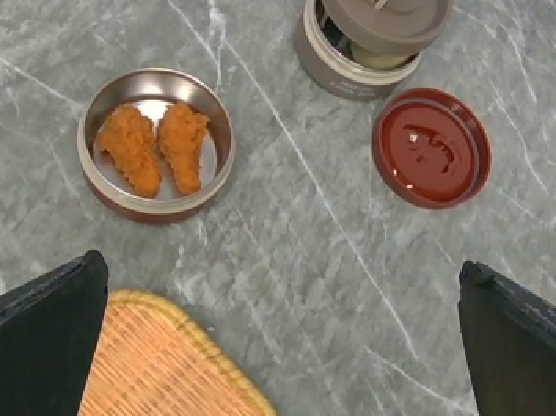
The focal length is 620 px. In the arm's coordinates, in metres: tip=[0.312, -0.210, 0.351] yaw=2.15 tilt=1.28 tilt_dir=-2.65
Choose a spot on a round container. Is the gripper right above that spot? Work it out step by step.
Round container: pixel (148, 90)
Where the gripper would land: (171, 389)
Offset right in the picture: about -0.041 m
Offset up in the picture: about 0.221 m
Picture right, in the arm's axes = (cos(yaw), sin(yaw)) = (cos(2.15), sin(2.15)) = (-0.547, 0.837)
Picture up, in the arm's axes = (-sin(yaw), cos(yaw)) = (-0.837, -0.547)
Move = offset right * picture right + offset up * picture up = -0.041 * (-0.547, 0.837) + 0.221 * (-0.837, -0.547) = (-0.163, -0.155) m
Goal = tip + move = (0.312, -0.210) + (-0.163, -0.155) = (0.149, -0.365) m
Length of the move = sqrt((-0.163)^2 + (-0.155)^2) = 0.225 m
Lined up (within 0.02 m)? 0.225 >= 0.02, so no
